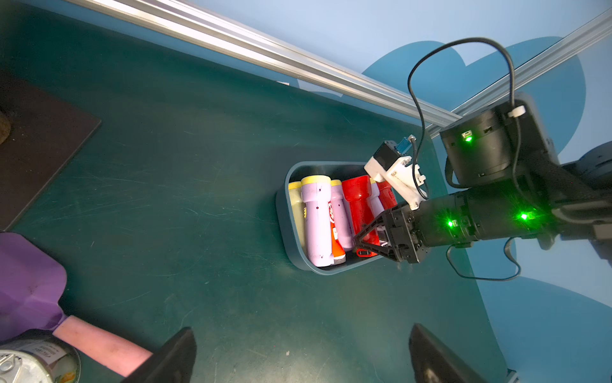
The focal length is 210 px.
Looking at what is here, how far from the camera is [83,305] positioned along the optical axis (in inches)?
8.52

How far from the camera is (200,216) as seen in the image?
0.294m

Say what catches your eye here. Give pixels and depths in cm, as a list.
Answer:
- lavender flashlights (316, 222): 30.0 cm

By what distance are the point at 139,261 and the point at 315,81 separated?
1.261 feet

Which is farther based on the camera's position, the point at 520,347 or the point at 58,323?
the point at 520,347

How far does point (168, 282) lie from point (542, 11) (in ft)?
2.634

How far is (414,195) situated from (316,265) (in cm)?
15.5

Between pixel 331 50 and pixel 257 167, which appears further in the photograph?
pixel 331 50

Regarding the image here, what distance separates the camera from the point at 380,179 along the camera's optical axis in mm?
298

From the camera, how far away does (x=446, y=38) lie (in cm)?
44.1

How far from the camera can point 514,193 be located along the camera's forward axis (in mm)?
194

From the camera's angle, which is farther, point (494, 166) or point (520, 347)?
point (520, 347)

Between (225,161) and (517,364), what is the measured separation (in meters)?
0.876

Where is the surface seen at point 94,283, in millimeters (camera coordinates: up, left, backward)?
(-79, 220, -225)

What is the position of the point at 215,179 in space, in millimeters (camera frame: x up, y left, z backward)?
(33, 129, -318)

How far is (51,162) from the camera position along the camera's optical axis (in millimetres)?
232

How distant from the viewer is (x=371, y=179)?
0.368 m

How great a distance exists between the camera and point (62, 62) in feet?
0.861
